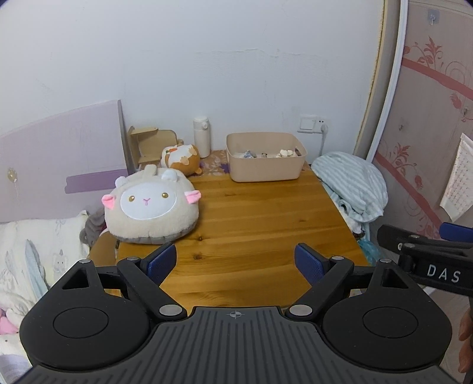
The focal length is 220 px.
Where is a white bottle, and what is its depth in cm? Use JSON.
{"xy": [201, 136], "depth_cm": 87.7}
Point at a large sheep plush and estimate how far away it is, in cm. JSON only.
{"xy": [151, 206], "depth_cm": 54.0}
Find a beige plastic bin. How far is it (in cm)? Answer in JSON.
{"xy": [266, 161], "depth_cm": 75.5}
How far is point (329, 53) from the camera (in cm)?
75.3
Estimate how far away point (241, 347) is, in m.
0.045
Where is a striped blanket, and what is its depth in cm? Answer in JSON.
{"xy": [352, 183], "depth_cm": 81.2}
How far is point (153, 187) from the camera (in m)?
0.581
